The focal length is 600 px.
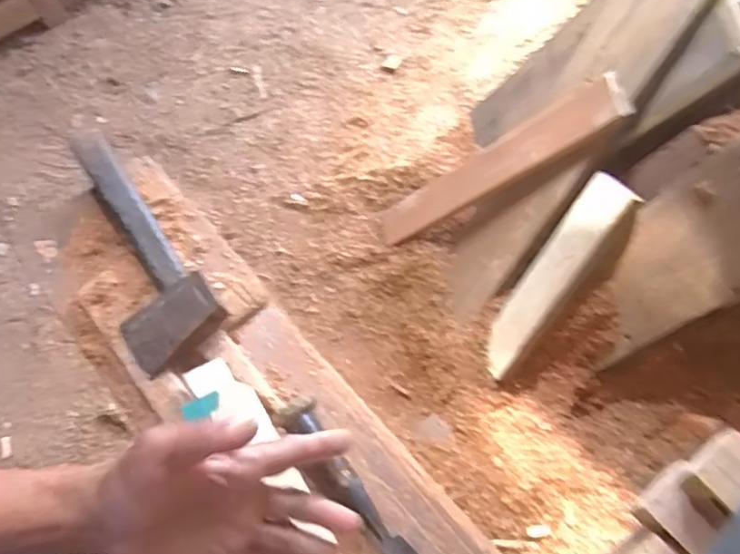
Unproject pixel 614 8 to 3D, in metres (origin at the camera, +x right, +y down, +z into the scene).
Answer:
(0.460, -0.507, 1.134)

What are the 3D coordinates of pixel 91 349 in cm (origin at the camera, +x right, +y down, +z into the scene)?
(-31.2, 8.1, 66.7)

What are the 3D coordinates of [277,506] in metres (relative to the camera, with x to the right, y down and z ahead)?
(-0.066, 0.164, 0.427)

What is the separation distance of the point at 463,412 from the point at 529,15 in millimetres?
1192

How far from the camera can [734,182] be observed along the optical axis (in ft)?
2.997

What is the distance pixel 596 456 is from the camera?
1.129 meters

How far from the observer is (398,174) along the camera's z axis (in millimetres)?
1493

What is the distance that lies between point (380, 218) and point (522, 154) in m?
0.404

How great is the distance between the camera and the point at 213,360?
645 millimetres

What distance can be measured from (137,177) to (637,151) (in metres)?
0.868

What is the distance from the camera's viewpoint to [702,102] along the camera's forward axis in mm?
1012

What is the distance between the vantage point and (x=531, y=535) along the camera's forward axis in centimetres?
108.3

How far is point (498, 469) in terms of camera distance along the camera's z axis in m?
1.114

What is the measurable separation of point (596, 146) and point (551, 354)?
0.394 meters

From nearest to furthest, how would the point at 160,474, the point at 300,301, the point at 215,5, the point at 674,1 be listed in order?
1. the point at 160,474
2. the point at 674,1
3. the point at 300,301
4. the point at 215,5

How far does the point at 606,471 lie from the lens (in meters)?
1.104

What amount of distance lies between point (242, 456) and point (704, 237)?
84.7 cm

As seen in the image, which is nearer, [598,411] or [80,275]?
[80,275]

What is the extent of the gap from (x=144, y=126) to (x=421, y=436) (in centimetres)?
116.8

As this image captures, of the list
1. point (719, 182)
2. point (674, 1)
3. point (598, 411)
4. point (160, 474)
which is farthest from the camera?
point (598, 411)

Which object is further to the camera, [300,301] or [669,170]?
[300,301]

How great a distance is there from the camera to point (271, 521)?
1.394ft
